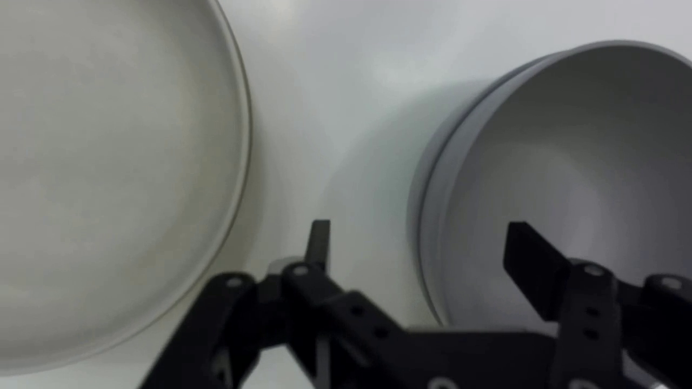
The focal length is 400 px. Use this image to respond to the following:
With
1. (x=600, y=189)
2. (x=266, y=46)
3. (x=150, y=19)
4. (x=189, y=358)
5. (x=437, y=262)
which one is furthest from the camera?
(x=600, y=189)

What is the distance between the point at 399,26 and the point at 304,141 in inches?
3.42

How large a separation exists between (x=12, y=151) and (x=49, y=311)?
0.085m

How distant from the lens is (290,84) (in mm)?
230

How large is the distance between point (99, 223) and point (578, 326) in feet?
0.737

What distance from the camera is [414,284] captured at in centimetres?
26.5

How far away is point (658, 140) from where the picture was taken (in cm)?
21.4

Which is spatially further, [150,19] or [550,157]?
[550,157]

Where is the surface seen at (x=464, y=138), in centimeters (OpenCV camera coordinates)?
(4.9, -2.4, 16.8)

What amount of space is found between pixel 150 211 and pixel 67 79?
0.258ft

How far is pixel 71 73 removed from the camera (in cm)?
20.4

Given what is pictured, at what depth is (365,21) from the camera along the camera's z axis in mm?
228

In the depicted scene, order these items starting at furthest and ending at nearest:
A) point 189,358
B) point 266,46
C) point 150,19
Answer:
1. point 266,46
2. point 150,19
3. point 189,358

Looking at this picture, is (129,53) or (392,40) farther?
(392,40)

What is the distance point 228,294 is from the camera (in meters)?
0.106

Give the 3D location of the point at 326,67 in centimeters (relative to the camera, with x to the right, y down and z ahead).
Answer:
(-1.2, -7.5, 23.0)

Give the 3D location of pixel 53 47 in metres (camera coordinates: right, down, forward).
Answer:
(-0.149, -0.075, 0.201)

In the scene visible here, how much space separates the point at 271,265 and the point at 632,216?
0.219m

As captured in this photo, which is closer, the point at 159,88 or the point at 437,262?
the point at 437,262

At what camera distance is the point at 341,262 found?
0.833 feet

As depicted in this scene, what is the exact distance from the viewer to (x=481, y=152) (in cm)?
24.2

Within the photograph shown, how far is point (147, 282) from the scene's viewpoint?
203 millimetres

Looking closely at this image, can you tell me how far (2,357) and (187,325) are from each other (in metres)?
0.148
